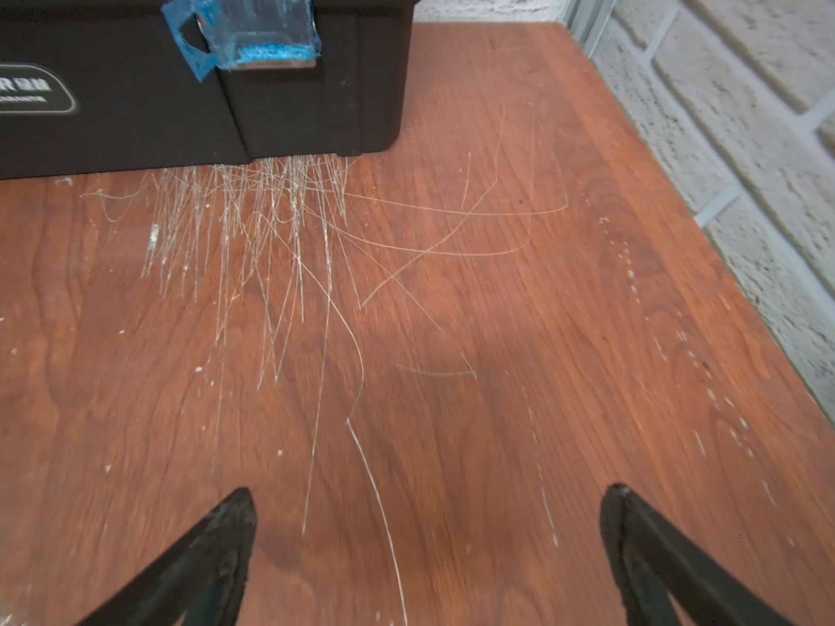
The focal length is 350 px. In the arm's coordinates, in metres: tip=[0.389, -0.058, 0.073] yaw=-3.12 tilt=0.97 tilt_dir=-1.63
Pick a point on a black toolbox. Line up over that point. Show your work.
Black toolbox: pixel (75, 89)
Going straight down, the gripper lands at: (422, 513)
Error right in the image ≈ -0.167 m
Error up in the image ≈ 0.155 m
Image right, in the arm's axes = (cos(yaw), sin(yaw)) = (cos(-3.12), sin(-3.12)) = (-1.000, -0.022)
Image up, in the arm's axes = (-sin(yaw), cos(yaw)) = (0.022, -1.000)
Move = error right · image right + error up · image up = -0.167 · (-1.000, -0.022) + 0.155 · (0.022, -1.000) = (0.170, -0.151) m
Goal = tip + move = (0.389, -0.058) + (0.170, -0.151) = (0.559, -0.209) m
Length of the move = √(0.170² + (-0.151)²) = 0.227 m
Lined up to begin with (within 0.02 m)? 0.227 ≥ 0.02, so no
